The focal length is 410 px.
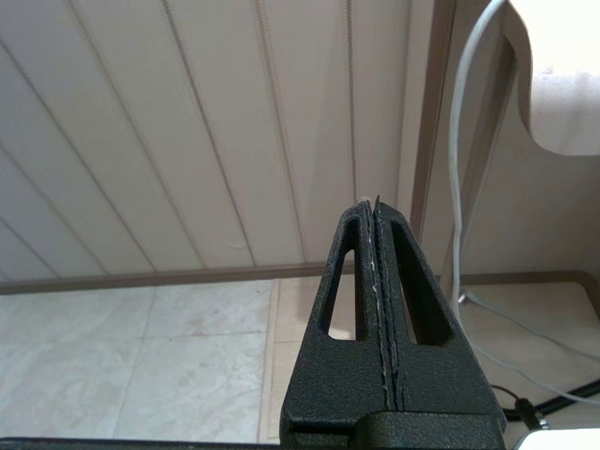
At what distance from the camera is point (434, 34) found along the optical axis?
531 millimetres

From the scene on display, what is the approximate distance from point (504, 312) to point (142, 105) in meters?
0.902

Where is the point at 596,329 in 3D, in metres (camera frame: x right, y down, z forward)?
(0.698, 0.245, 0.912)

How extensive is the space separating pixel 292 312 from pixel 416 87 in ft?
2.048

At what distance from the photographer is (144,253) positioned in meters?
1.077

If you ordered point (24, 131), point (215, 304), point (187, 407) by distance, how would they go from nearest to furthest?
point (24, 131), point (187, 407), point (215, 304)

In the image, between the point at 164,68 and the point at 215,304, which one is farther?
the point at 215,304

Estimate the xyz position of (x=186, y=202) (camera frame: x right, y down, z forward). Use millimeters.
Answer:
(-243, -48, 936)

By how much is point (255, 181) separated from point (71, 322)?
0.642 metres

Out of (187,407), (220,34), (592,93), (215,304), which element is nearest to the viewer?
(592,93)

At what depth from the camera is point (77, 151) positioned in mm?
838

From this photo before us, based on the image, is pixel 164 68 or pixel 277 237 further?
pixel 277 237

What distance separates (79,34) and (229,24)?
22.8 cm

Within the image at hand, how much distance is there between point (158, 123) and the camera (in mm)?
781

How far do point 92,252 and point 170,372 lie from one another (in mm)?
363

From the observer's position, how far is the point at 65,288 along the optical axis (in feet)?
3.883

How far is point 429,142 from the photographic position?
68.8 centimetres

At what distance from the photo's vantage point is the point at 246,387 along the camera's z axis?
3.028ft

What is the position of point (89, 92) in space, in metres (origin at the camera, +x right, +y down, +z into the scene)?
(-0.350, -0.223, 0.737)

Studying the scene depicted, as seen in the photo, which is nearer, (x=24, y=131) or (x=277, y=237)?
(x=24, y=131)

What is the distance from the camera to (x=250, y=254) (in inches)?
42.22

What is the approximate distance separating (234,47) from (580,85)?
1.797 feet

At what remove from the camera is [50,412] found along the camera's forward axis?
3.180 ft
